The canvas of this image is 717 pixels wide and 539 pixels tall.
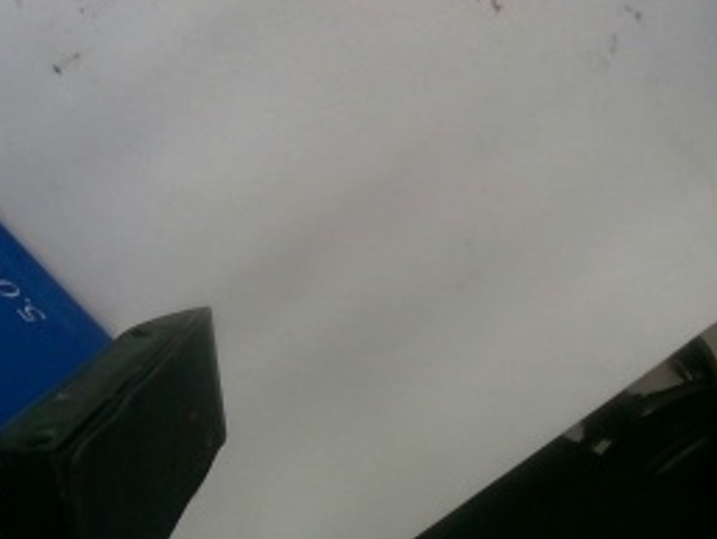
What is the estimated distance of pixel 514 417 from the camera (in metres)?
0.261

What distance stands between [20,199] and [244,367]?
102 millimetres

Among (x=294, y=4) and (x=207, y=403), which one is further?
(x=294, y=4)

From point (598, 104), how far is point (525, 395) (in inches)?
4.95

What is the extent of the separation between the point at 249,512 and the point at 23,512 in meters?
0.216

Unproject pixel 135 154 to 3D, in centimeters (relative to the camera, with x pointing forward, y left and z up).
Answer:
(23.5, 8.1, 4.2)

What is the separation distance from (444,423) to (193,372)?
0.188m

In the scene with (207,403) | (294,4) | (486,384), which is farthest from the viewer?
(486,384)

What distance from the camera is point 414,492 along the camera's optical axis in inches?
10.43

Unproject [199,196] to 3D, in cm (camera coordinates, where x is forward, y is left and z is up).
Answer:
(23.9, 6.0, 2.7)

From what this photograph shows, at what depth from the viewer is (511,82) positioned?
235 mm

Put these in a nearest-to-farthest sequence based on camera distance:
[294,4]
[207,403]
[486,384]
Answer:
1. [207,403]
2. [294,4]
3. [486,384]

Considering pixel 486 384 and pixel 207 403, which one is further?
pixel 486 384

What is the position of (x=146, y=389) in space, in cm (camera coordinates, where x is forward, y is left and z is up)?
(7.8, 2.6, -1.5)

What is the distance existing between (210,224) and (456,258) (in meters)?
0.098

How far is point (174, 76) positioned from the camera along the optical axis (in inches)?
9.10

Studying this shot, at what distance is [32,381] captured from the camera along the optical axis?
226 millimetres

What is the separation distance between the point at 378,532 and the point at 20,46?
0.775 feet

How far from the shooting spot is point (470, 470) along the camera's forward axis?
0.264m

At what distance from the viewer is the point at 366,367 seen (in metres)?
0.255

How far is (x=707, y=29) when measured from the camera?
0.768ft

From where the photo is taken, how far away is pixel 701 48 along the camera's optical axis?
0.236 meters

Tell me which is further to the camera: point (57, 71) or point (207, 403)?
point (57, 71)
